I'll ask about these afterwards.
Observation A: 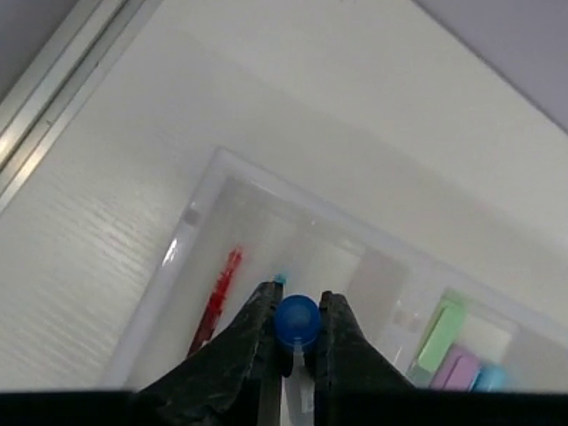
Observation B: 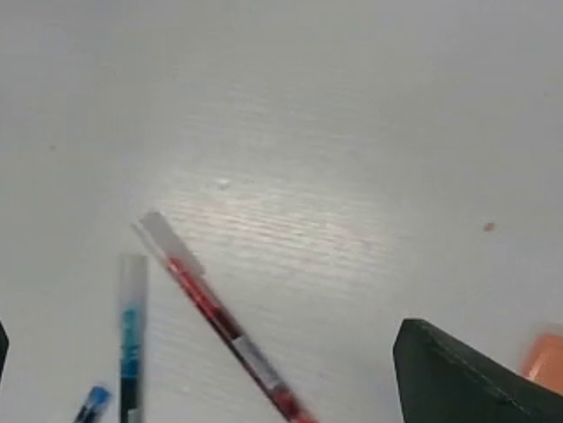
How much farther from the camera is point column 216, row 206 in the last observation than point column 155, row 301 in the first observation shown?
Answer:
0.102 meters
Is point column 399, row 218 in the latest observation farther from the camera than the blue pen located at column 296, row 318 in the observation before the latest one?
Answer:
Yes
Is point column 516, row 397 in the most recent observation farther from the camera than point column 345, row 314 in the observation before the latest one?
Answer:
No
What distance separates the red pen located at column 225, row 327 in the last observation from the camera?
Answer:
0.340 meters
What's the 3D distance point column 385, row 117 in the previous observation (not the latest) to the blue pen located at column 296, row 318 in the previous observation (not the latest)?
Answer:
0.257 meters
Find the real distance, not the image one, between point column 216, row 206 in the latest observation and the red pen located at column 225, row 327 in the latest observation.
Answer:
0.062 meters
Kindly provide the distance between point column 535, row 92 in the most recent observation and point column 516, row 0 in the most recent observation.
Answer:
0.043 meters
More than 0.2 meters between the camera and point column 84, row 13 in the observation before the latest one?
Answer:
Yes
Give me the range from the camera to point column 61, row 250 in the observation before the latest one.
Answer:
0.320 meters
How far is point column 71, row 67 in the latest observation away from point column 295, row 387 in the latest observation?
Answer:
0.217 meters
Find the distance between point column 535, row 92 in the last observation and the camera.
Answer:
0.318 meters
